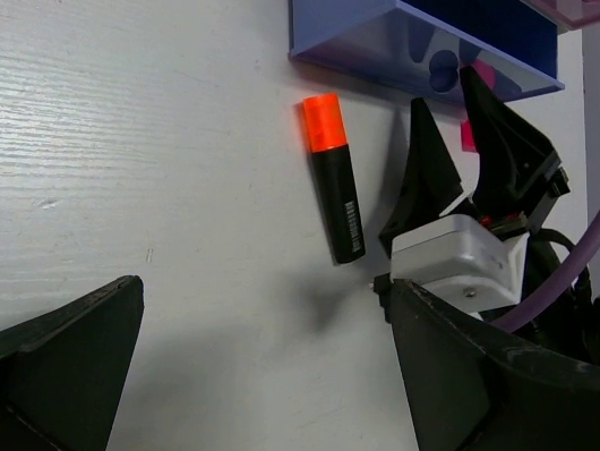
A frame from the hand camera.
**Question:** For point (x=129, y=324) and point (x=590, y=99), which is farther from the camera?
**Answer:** point (x=590, y=99)

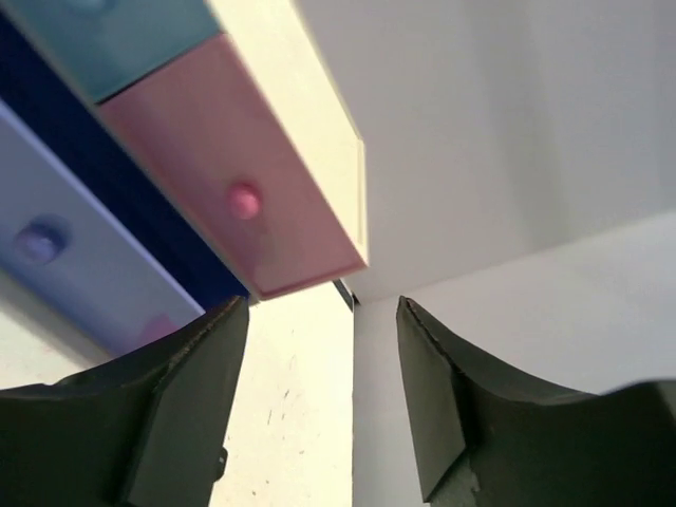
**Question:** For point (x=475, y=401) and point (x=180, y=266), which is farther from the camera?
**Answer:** point (x=180, y=266)

